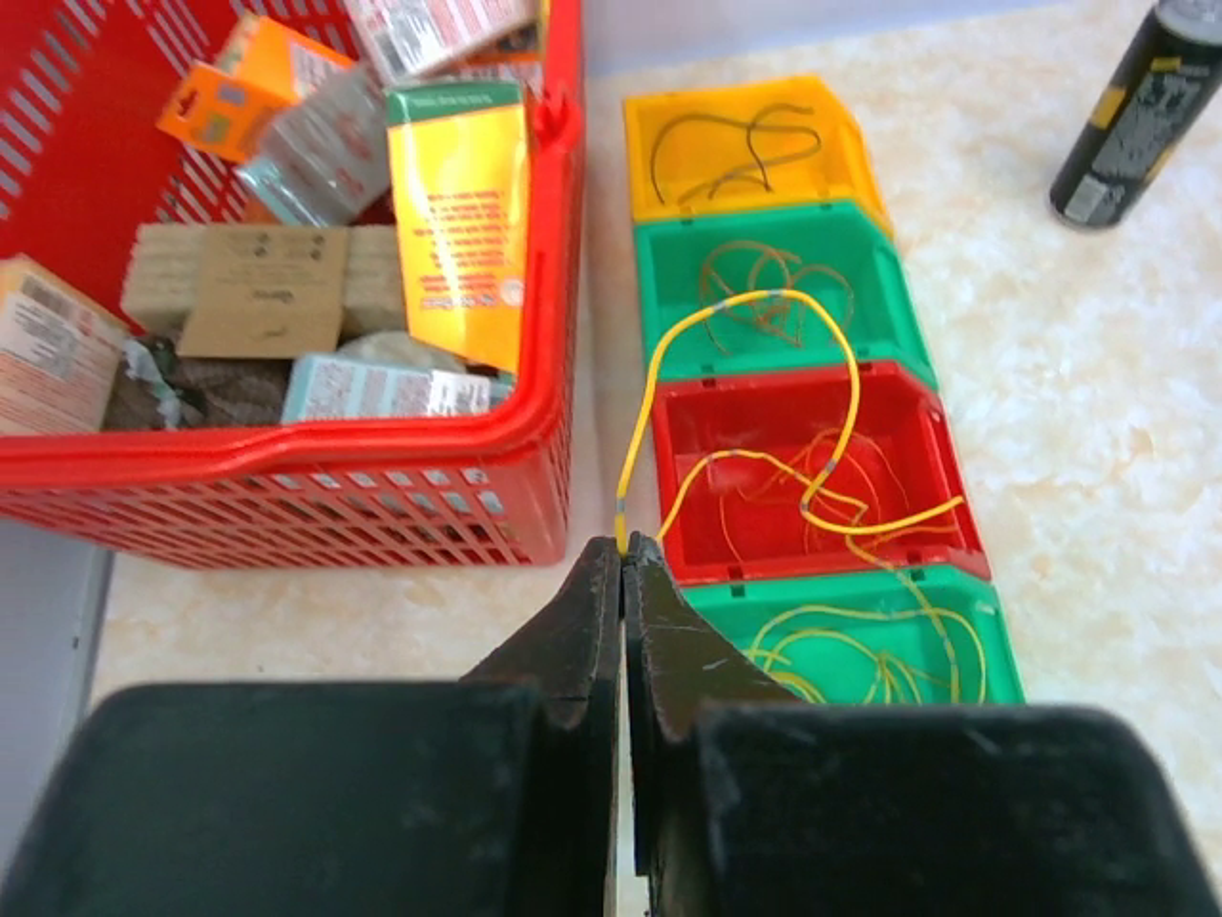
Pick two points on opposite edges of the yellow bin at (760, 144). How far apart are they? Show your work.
Actual size ~ 17.5 cm
Edge pixels: (626, 143), (867, 156)
Size in pixels = sqrt((867 - 626)**2 + (156 - 143)**2) = 241 px
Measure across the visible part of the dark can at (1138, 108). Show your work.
Actual size ~ 5.4 cm
Edge pixels: (1105, 89), (1183, 133)
Size in pixels = sqrt((1183 - 1105)**2 + (133 - 89)**2) = 90 px
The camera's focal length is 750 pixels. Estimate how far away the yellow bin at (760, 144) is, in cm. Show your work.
Depth = focal length * actual size / size in pixels = 750 * 17.5 / 241 = 54.5 cm
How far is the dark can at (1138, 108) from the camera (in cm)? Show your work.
Depth = focal length * actual size / size in pixels = 750 * 5.4 / 90 = 45.0 cm
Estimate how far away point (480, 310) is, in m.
0.360
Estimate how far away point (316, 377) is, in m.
0.354
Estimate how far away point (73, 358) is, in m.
0.374
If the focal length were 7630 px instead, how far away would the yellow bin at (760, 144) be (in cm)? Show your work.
Depth = focal length * actual size / size in pixels = 7630 * 17.5 / 241 = 554.0 cm
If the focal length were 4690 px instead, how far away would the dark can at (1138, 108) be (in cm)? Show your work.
Depth = focal length * actual size / size in pixels = 4690 * 5.4 / 90 = 281.4 cm
